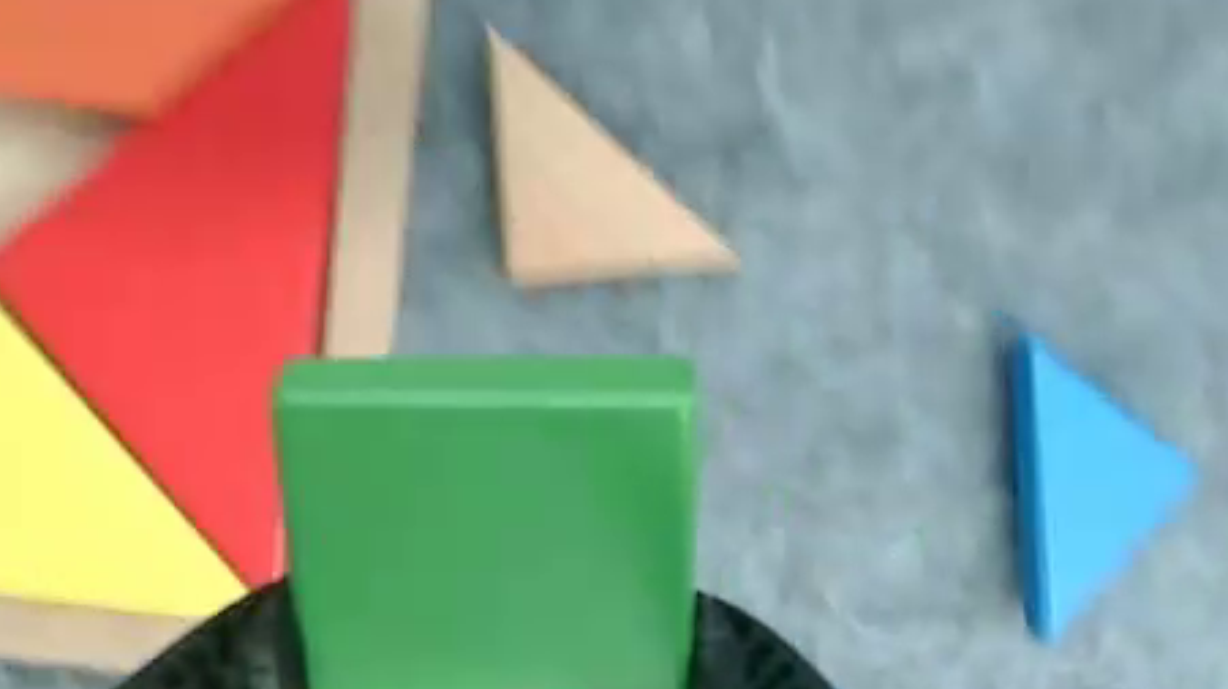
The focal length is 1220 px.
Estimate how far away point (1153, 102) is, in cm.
17.8
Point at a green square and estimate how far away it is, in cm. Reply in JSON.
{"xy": [488, 540], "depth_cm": 10.5}
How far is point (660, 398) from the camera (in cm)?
9.7
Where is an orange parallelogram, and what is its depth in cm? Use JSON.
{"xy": [74, 4], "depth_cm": 16.6}
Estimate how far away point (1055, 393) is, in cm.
18.2
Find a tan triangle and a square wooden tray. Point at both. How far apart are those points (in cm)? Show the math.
Tan triangle: at (592, 183), depth ~ 17.3 cm
Square wooden tray: at (390, 126), depth ~ 17.2 cm
Offset across the image ~ 2.9 cm
Depth offset = 17.3 - 17.2 = 0.1 cm
Distance = sqrt(offset across the image**2 + depth offset**2) = sqrt(2.9**2 + 0.1**2) = 2.9 cm
